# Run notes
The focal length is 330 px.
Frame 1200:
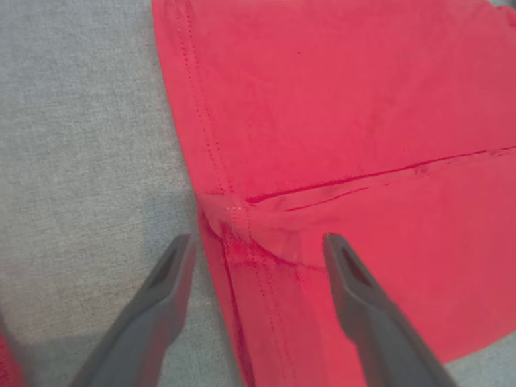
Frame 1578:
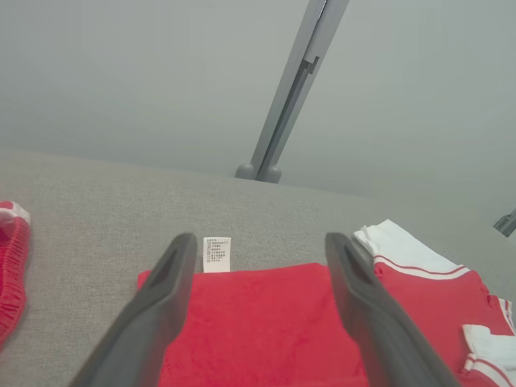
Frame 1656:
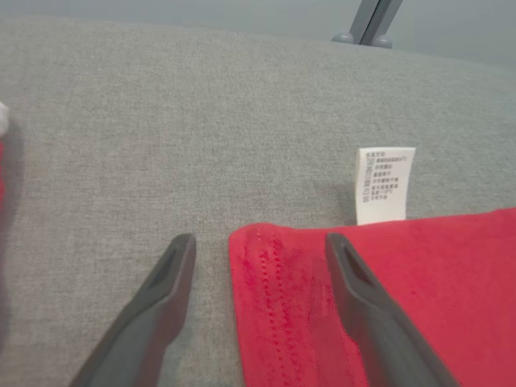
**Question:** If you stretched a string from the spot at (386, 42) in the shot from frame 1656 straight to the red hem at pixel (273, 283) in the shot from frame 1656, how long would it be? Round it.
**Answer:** Going straight from the spot at (386, 42) in the shot from frame 1656 to the red hem at pixel (273, 283) in the shot from frame 1656 covers 23 in.

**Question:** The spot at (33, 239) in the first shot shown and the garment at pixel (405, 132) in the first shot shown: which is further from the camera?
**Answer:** Of the pair the spot at (33, 239) in the first shot shown and the garment at pixel (405, 132) in the first shot shown, the one farther out is the garment at pixel (405, 132) in the first shot shown.

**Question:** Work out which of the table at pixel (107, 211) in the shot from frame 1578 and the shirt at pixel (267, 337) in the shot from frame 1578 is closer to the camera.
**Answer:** Between the table at pixel (107, 211) in the shot from frame 1578 and the shirt at pixel (267, 337) in the shot from frame 1578, the one closer to the camera is the shirt.

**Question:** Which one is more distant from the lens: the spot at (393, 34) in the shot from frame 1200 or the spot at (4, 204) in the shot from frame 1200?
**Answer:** Of the spot at (393, 34) in the shot from frame 1200 and the spot at (4, 204) in the shot from frame 1200, the one with the larger depth is the spot at (393, 34) in the shot from frame 1200.

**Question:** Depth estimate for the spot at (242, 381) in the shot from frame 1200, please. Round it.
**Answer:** Along the camera's viewing axis, the spot at (242, 381) in the shot from frame 1200 is 6 in out.

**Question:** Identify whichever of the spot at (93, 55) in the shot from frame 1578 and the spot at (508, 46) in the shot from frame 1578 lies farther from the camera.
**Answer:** Between the spot at (93, 55) in the shot from frame 1578 and the spot at (508, 46) in the shot from frame 1578, the more distant from the lens is the spot at (508, 46) in the shot from frame 1578.

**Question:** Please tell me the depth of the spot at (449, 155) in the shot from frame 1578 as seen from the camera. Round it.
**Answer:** The spot at (449, 155) in the shot from frame 1578 sits 35 in from the camera.

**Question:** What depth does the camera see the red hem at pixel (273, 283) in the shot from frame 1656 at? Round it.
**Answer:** In camera coordinates, the red hem at pixel (273, 283) in the shot from frame 1656 has a depth of 4 in.

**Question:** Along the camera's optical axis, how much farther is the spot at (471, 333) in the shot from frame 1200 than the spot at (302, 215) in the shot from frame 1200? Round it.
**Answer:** Measured from the camera, the spot at (471, 333) in the shot from frame 1200 sits behind the spot at (302, 215) in the shot from frame 1200 by 1 in.

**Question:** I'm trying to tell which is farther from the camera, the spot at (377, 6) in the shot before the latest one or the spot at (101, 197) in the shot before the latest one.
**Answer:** Of the two, the spot at (377, 6) in the shot before the latest one and the spot at (101, 197) in the shot before the latest one, the farther is the spot at (377, 6) in the shot before the latest one.

